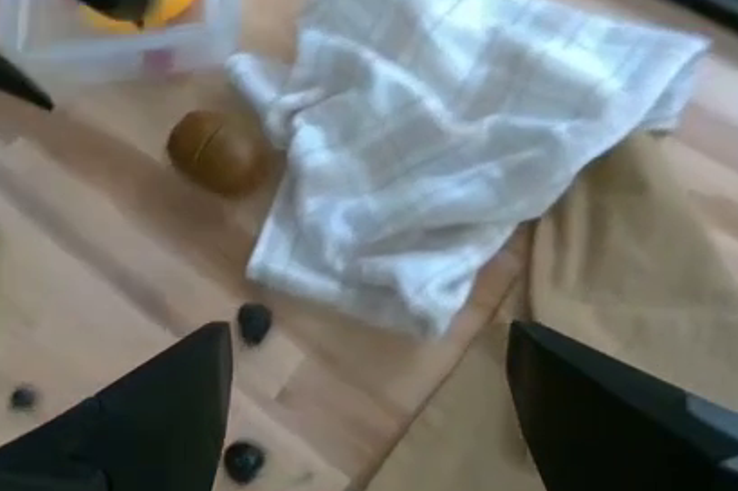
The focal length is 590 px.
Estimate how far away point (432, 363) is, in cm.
36.7
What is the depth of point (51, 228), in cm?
41.8
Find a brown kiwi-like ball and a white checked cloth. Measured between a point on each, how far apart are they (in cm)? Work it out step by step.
Brown kiwi-like ball: at (221, 152), depth ~ 37.9 cm
White checked cloth: at (461, 87), depth ~ 37.5 cm
Offset in the image plane ~ 16.0 cm
Depth offset = 37.9 - 37.5 = 0.4 cm
Total distance = sqrt(offset in the image plane**2 + depth offset**2) = sqrt(16.0**2 + 0.4**2) = 16.0 cm
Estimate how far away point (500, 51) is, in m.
0.372
